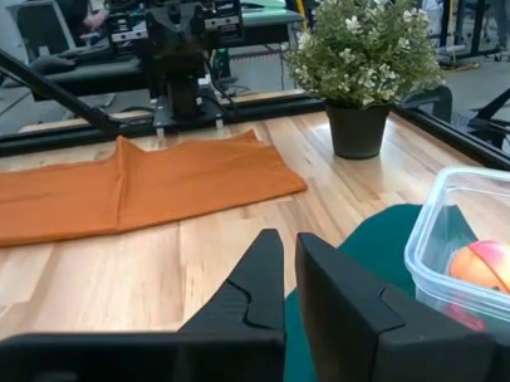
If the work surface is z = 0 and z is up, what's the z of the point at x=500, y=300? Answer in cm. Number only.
8.1
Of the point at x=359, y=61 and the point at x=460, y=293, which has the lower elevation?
point at x=460, y=293
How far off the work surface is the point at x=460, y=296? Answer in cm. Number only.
7.5
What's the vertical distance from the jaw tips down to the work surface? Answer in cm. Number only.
18.6
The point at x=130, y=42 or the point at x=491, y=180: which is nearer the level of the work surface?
point at x=491, y=180
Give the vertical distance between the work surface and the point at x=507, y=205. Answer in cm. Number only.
5.3
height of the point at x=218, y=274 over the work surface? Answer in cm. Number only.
0.0
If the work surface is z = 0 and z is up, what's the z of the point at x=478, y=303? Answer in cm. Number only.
7.5
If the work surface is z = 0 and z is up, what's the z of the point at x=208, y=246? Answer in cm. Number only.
0.0
